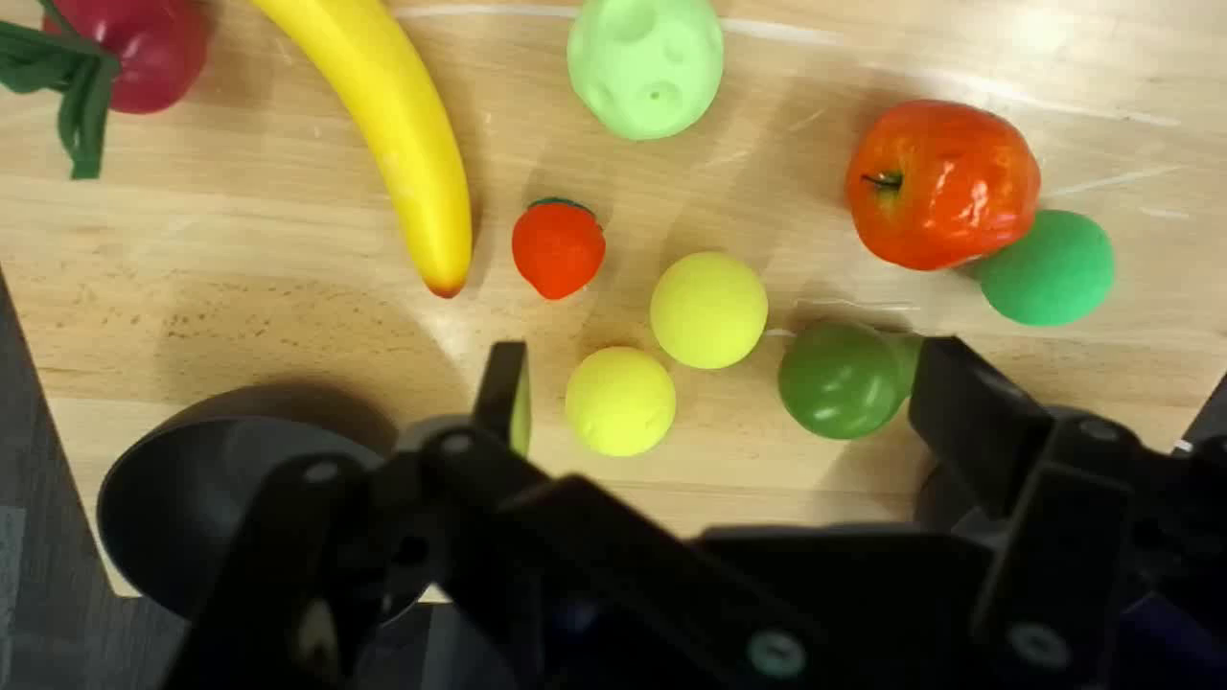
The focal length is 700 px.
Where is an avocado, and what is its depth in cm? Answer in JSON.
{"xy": [843, 382], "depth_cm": 37.0}
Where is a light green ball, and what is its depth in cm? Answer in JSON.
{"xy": [643, 69], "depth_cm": 28.1}
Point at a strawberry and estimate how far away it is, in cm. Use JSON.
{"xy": [558, 247], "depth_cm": 32.0}
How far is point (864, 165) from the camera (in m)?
0.33
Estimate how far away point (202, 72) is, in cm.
31.6
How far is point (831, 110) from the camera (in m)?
0.34
